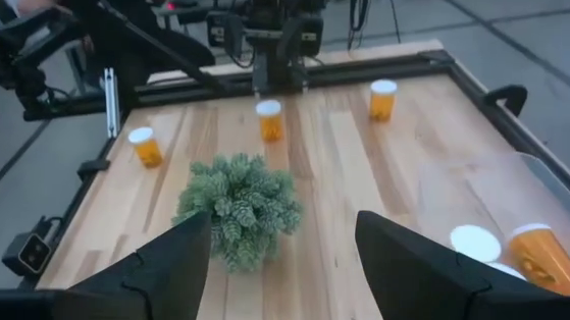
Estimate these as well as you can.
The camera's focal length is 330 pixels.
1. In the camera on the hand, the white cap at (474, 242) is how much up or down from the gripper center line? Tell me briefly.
Looks like 18.1 centimeters down.
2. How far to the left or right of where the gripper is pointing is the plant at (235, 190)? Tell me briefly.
That's 3.1 centimeters to the left.
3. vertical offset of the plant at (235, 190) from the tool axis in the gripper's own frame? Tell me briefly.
You'd move 10.1 centimeters down.
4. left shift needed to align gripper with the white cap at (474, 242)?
No
